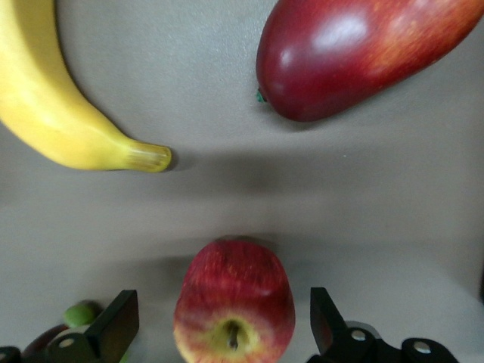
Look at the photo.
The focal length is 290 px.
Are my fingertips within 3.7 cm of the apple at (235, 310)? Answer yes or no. Yes.
